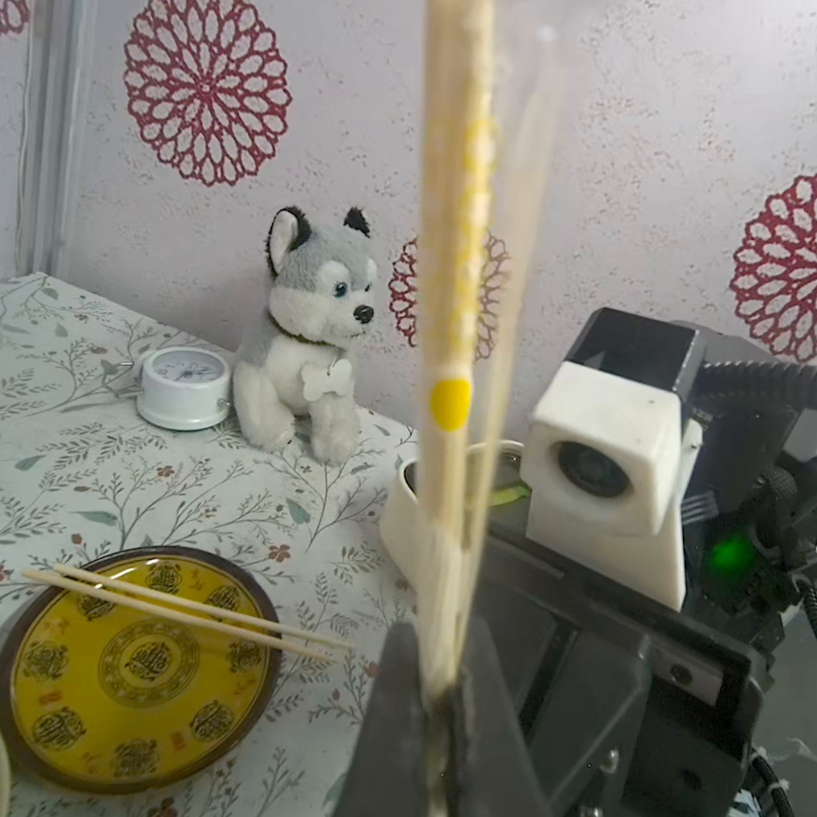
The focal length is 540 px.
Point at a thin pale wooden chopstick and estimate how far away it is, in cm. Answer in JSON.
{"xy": [64, 569], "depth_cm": 35.3}
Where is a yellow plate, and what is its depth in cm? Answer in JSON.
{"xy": [128, 697], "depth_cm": 31.7}
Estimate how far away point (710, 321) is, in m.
0.639
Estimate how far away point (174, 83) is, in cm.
64.6
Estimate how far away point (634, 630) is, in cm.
15.2
